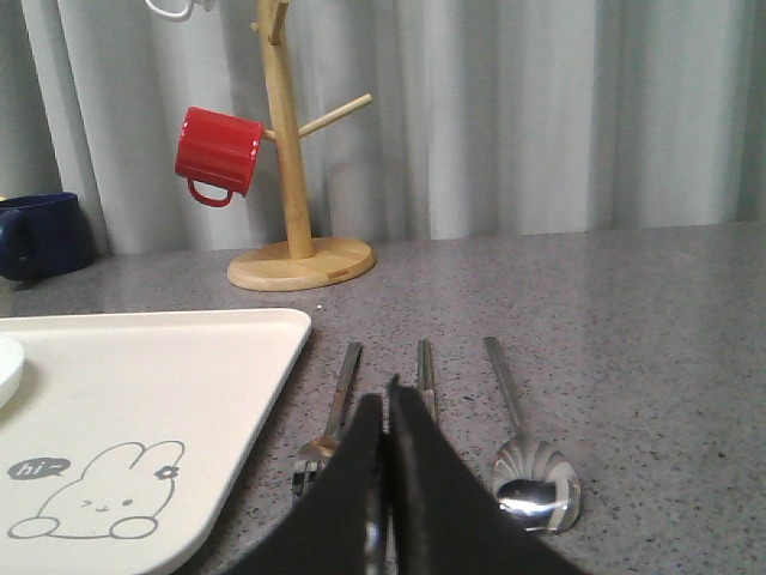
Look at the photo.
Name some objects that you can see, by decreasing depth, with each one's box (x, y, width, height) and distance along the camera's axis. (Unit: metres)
1. dark blue mug: [0, 192, 96, 88]; 0.630 m
2. wooden mug rack: [227, 0, 149, 291]; 0.586 m
3. red mug: [175, 107, 88, 100]; 0.527 m
4. white tray: [0, 309, 310, 266]; 0.325 m
5. metal fork: [292, 341, 69, 161]; 0.273 m
6. metal spoon: [484, 337, 96, 196]; 0.252 m

